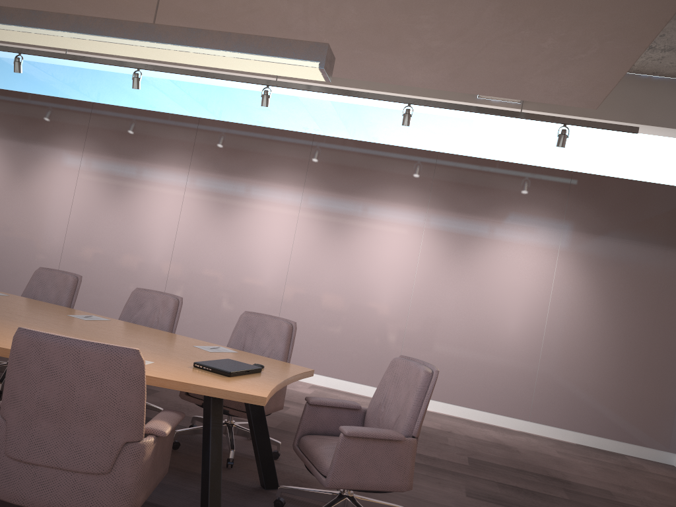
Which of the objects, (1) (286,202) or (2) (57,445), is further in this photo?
(1) (286,202)

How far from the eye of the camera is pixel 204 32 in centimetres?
321

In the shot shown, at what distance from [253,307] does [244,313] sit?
2850mm

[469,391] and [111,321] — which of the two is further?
[469,391]

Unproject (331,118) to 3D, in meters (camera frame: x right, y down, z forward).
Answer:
(-0.08, -1.76, 7.65)

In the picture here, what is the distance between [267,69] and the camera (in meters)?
3.26

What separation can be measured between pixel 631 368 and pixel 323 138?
4.45m

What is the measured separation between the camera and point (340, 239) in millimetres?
7182

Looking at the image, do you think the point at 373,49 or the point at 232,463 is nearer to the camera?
the point at 232,463

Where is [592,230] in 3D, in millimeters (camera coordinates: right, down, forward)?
(2902, -260, 6677)

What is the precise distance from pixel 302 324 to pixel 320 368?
57 cm

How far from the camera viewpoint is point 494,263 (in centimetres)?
684

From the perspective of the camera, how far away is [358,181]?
23.6 feet

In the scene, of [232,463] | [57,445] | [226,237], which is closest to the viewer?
[57,445]

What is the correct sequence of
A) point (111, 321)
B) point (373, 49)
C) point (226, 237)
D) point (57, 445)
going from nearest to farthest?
point (57, 445), point (111, 321), point (373, 49), point (226, 237)

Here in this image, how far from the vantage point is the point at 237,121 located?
7.88 metres

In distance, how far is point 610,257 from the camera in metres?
6.62

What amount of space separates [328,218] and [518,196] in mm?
2274

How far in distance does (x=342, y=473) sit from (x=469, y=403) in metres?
4.27

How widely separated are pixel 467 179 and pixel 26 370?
5.70m

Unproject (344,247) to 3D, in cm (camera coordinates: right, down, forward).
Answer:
(8, -8, 717)

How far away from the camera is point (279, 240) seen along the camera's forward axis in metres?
7.32

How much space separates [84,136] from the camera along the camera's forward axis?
7893 mm
